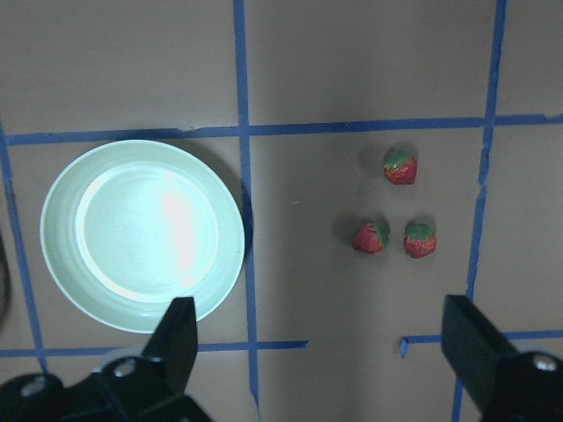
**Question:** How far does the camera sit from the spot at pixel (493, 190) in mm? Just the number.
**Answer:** 416

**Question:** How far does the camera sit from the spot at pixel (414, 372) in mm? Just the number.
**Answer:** 473

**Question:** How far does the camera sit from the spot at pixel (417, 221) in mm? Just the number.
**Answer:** 424

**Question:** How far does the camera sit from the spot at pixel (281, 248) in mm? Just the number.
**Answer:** 428

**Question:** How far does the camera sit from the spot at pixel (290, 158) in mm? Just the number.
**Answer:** 402

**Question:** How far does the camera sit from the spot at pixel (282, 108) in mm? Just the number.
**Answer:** 389

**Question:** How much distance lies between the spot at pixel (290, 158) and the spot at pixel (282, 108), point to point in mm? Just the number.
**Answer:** 48

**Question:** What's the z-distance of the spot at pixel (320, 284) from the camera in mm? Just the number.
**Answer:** 440

